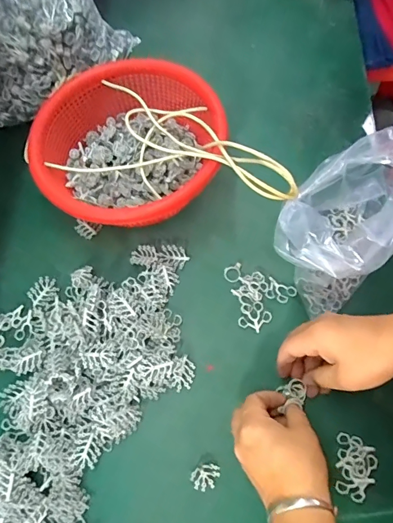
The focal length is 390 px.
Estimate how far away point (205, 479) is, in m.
0.382
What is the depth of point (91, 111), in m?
0.435
